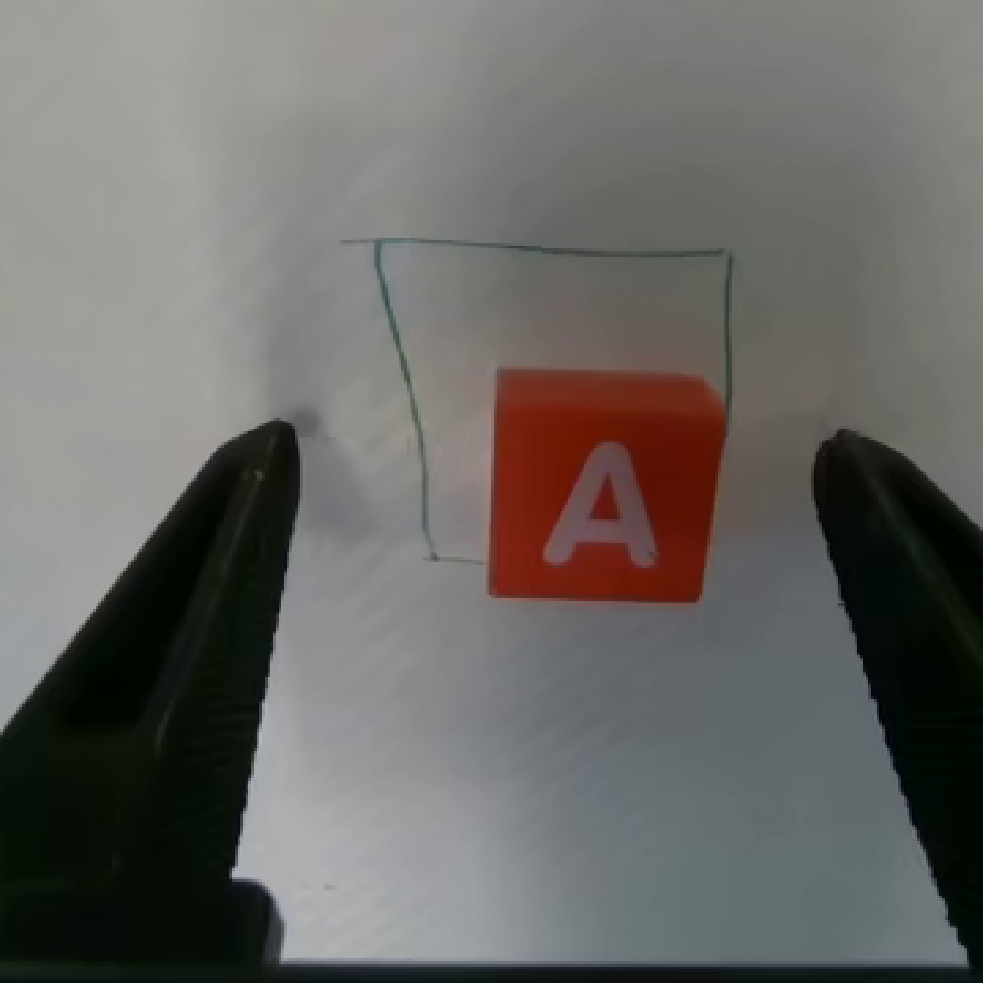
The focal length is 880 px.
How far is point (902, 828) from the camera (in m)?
0.155
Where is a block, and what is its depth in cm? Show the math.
Position in the image: (610, 435)
Opposite edges: (492, 481), (715, 491)
Size in pixels = sqrt((715 - 492)**2 + (491 - 481)**2) = 223 px
Real size ~ 2.9 cm
Distance = focal length * real size / size in pixels = 880 * 2.9 / 223 = 11.4 cm
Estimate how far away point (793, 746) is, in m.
0.149
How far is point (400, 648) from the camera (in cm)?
14.3
